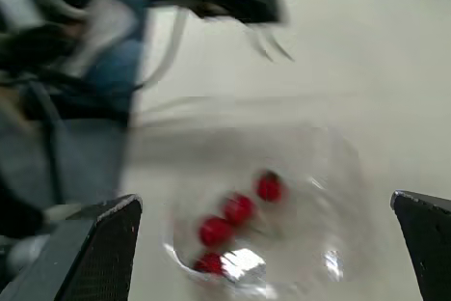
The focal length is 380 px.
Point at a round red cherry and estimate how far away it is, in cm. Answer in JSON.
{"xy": [217, 231], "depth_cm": 34.1}
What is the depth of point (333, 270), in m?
0.326
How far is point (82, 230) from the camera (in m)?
0.071
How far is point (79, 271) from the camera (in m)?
0.063
